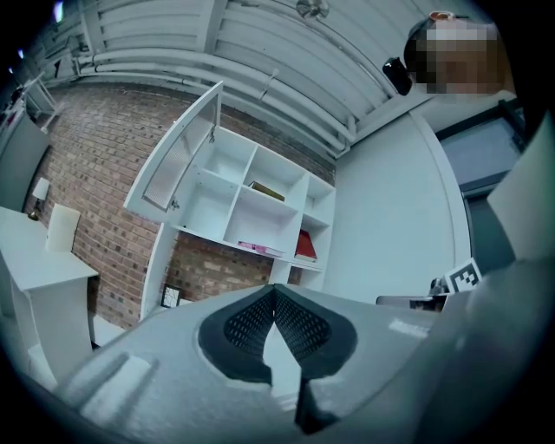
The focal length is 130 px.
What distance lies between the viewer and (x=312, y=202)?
1.224 m

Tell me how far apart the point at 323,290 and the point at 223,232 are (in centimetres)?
110.1

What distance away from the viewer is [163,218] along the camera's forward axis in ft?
1.550

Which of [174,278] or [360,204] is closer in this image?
[174,278]

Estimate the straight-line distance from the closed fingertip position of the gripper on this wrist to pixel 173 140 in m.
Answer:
0.530

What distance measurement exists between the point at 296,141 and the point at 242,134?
0.631 metres

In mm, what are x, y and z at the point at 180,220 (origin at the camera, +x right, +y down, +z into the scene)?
(-593, 11, 717)

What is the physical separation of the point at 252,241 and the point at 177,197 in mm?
558

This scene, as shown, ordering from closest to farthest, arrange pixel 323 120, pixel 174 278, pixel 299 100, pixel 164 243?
1. pixel 164 243
2. pixel 174 278
3. pixel 299 100
4. pixel 323 120

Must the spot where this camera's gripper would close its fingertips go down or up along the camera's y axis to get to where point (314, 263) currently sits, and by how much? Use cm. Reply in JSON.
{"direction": "down", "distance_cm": 24.4}

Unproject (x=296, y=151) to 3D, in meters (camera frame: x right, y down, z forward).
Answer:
(0.226, -0.752, 1.353)

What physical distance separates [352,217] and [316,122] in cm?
120.4

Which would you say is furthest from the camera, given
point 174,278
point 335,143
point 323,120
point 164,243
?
point 335,143

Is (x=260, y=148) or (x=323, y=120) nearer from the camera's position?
(x=260, y=148)

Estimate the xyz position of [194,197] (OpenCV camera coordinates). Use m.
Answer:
(-0.539, -0.145, 0.787)

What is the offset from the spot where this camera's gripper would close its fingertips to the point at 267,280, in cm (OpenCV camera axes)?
(-7.3, 43.9, 87.8)

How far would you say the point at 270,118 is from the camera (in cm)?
123.3

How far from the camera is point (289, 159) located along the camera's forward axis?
4.226 ft

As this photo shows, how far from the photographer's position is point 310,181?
39.41 inches

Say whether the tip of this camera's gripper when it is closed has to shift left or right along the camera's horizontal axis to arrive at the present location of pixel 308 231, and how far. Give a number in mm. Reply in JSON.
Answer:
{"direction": "right", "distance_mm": 272}

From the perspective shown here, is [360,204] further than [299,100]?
Yes

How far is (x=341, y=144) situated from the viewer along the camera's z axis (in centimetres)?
122.7

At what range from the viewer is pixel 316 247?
977 mm

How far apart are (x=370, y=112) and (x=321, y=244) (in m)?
1.608

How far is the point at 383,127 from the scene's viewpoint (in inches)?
39.61

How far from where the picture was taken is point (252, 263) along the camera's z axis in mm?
964

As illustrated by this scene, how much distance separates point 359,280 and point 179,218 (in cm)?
134.4
